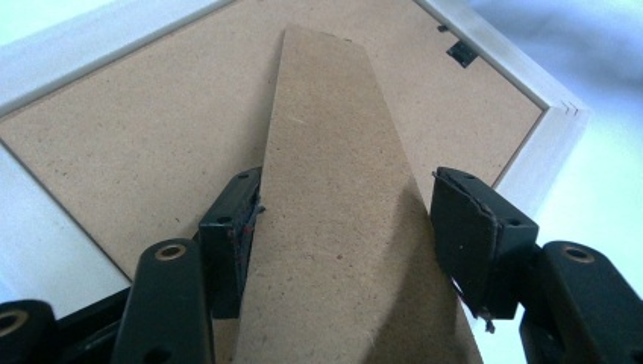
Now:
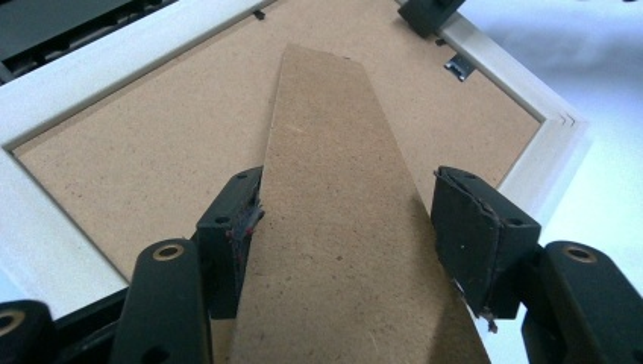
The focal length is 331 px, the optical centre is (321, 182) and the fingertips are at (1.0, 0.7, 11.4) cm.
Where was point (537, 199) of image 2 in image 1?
[543, 185]
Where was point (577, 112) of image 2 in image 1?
[579, 102]
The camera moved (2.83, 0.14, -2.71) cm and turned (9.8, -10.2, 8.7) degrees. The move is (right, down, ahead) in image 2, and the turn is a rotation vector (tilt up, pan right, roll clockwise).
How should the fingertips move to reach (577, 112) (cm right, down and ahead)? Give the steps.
Match in image 1: (579, 102)
Lens distortion: small
With the camera's turn undone = (579, 102) rotated by (-9.8, 10.2, -8.7) degrees = (662, 104)
Shift in x = 662 - 577 = 85 px
Pixels from centre = 662 - 321 = 341 px
Depth = (focal length × move right - pixels from centre × move ahead) / shift = (331 × 2.83 - 341 × (-2.71)) / 85 = (936.73 - (-924.11)) / 85 = 1860.84 / 85 = 21.9 cm
Right of the camera ≈ 17.1 cm
Down from the camera ≈ -4.7 cm
From the fingertips = (right, down, depth) - fingertips = (17.1, -4.7, 21.9) - (1.0, 0.7, 11.4) = (16.1, -5.4, 10.5) cm
Between the fingers? no
